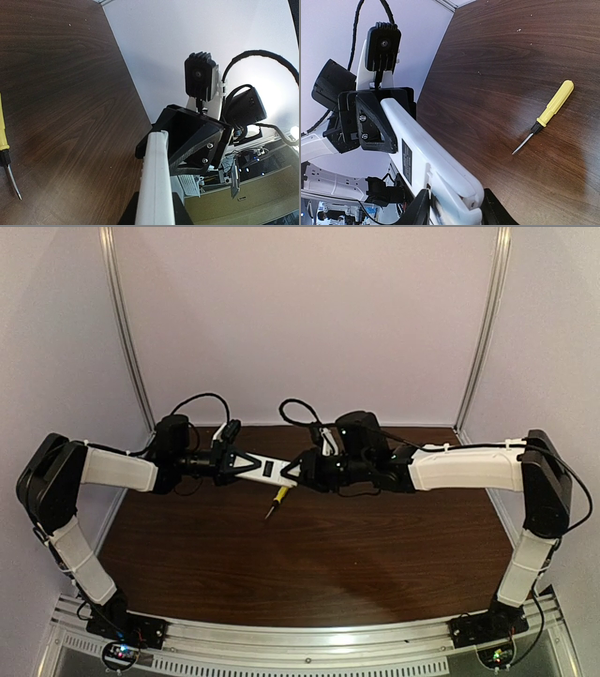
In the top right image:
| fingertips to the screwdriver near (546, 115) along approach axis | 125 mm. |
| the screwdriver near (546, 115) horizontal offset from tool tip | Right by 136 mm. |
